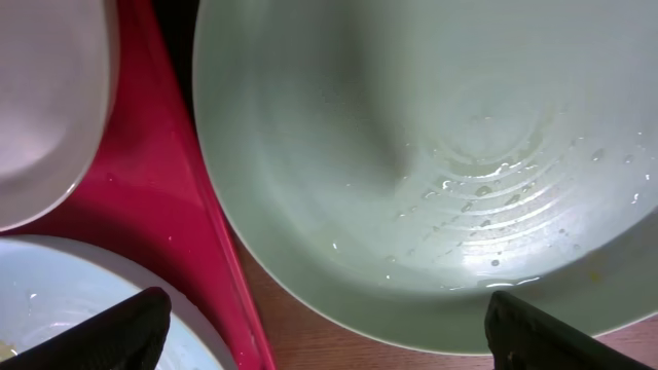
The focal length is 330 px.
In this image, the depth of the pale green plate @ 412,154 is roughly 0.125 m.
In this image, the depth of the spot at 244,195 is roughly 0.125 m.
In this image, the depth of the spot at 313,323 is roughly 0.163 m.
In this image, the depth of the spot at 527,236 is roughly 0.135 m.
